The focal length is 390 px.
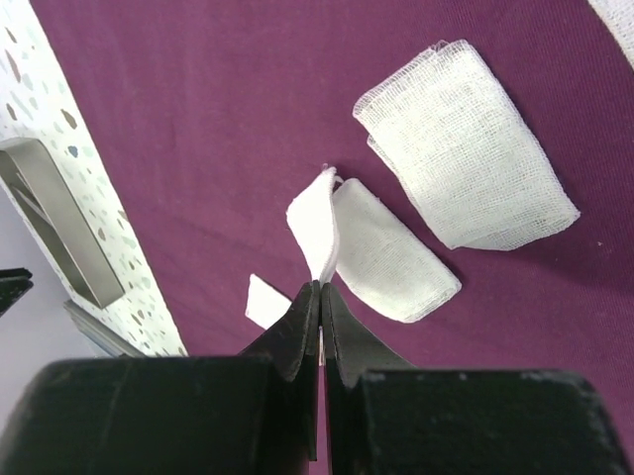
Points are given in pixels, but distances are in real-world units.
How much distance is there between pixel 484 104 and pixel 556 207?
0.128 ft

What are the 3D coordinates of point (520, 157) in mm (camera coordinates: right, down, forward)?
(61, -27, 120)

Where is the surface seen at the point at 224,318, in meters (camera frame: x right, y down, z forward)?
(-0.084, 0.062, 0.324)

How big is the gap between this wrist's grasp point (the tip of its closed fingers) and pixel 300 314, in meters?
0.042

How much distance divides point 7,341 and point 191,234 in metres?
0.642

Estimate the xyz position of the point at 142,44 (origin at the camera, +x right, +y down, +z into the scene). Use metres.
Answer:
(-0.097, -0.106, 0.204)

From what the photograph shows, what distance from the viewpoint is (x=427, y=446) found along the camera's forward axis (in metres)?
0.030

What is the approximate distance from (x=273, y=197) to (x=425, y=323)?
0.100m

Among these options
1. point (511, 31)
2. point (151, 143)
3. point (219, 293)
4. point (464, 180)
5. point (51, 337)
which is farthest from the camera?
point (51, 337)

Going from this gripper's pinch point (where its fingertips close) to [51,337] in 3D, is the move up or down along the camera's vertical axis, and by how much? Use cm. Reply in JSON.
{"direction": "down", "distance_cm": 16.5}

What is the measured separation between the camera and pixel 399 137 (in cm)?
14.2

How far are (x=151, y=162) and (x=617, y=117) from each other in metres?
0.254

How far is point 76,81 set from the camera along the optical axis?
26.6 cm

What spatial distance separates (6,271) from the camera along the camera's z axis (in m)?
0.379

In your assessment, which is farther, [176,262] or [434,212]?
[176,262]

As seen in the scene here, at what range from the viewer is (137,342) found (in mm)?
579

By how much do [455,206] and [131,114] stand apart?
21.1 centimetres

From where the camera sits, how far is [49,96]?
313 mm

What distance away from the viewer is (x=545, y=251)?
0.133 m

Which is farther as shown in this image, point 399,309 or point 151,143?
point 151,143

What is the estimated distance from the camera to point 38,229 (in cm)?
46.1

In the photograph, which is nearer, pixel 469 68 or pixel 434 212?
pixel 469 68

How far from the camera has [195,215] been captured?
0.265m

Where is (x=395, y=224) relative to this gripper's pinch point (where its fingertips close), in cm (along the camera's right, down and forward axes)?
(3.1, -2.6, 1.6)

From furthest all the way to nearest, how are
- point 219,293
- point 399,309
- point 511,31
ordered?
point 219,293 > point 399,309 > point 511,31

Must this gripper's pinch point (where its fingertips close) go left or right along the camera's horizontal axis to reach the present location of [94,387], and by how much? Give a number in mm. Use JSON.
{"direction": "left", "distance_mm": 18}

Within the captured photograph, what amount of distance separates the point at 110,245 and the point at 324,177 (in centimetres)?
34.1
